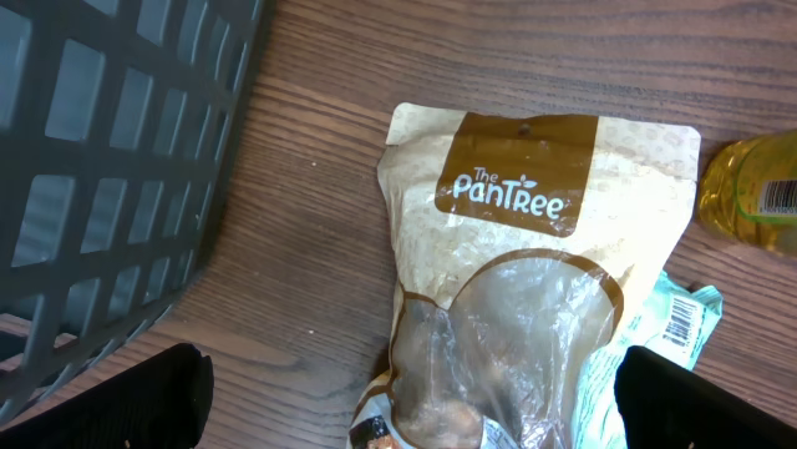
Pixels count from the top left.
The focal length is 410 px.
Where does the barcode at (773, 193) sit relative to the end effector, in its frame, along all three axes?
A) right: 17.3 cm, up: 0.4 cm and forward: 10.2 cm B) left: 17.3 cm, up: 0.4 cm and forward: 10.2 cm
A)
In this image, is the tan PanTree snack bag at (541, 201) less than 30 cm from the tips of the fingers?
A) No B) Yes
B)
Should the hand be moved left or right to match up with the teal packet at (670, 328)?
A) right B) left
A)
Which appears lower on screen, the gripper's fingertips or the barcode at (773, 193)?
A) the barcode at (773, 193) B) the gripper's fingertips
B)
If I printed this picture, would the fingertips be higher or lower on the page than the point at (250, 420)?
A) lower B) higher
B)
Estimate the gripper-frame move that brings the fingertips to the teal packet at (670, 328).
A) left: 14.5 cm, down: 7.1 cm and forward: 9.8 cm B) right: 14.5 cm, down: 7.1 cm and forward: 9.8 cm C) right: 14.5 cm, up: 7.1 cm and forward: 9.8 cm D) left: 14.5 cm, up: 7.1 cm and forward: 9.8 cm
B)
